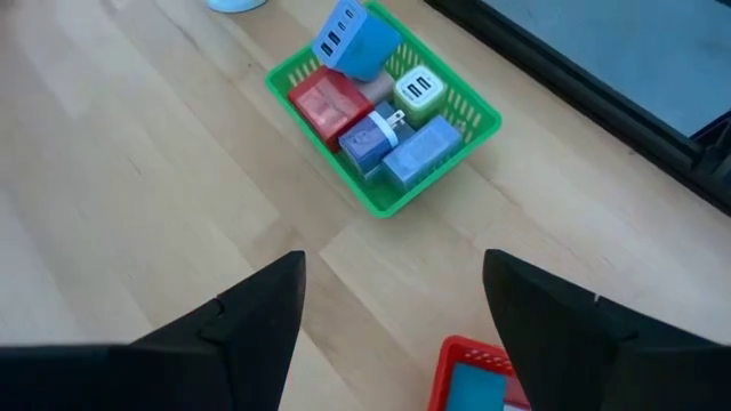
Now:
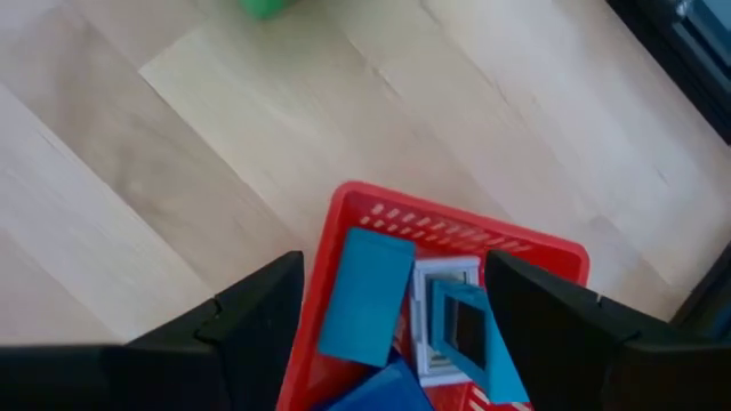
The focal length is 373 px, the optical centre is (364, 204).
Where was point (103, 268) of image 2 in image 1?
[295, 382]
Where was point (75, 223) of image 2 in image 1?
hidden
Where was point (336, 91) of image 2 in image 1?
[441, 259]
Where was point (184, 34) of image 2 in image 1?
[344, 228]
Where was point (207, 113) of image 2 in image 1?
[358, 278]
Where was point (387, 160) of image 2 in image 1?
[482, 308]
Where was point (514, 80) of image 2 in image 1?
[581, 240]
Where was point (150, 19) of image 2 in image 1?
[325, 221]
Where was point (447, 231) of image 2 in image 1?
hidden
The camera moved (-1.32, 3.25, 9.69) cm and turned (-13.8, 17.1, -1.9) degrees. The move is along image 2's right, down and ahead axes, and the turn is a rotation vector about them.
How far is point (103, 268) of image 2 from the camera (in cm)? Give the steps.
In image 1: (295, 382)
Lens distortion: small
Corrected for the turn = (295, 382) rotated by (13.8, -17.1, 1.9) degrees = (176, 289)
Parallax in x = 176 - 103 = 73 px
Pixels from centre = 176 - 364 = -188 px
Depth = (focal length * move right - pixels from centre * move ahead) / parallax = (373 * (-1.32) - (-188) * 9.69) / 73 = (-492.36 - (-1821.72)) / 73 = 1329.36 / 73 = 18.2 cm
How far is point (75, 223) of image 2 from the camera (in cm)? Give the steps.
In image 1: hidden, so can't triangulate
Depth by eye: about 17.5 cm
